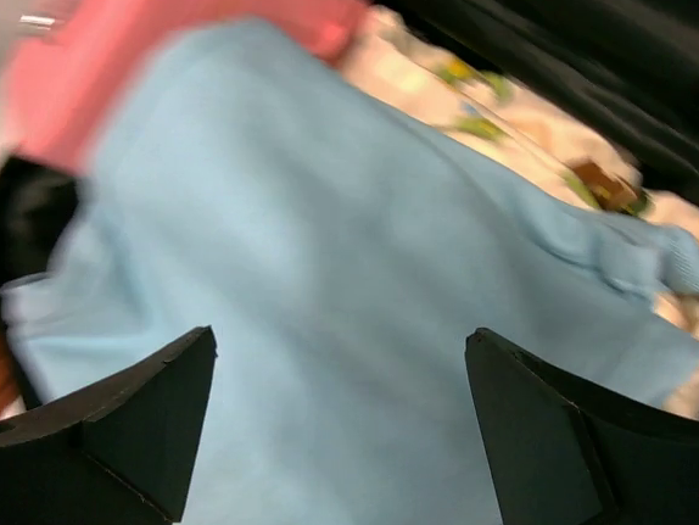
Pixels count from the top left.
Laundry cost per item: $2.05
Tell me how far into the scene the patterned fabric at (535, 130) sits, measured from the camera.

9.9 inches

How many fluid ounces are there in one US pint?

There are 16 US fluid ounces in one US pint.

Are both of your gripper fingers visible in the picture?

Yes, both fingers can be seen.

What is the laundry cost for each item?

$2.05 per item.

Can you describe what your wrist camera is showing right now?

A light blue cloth fills most of the view, lying loosely between your two dark gripper fingers. Around it are a pinkish-red item at the upper left, a cream fabric with a colourful print at the upper right, and some black material in the top right corner. The picture is rather blurry.

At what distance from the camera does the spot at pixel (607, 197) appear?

9.2 inches

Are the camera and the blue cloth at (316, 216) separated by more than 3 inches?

yes

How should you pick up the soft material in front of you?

Pinch a raised fold and lift gently.

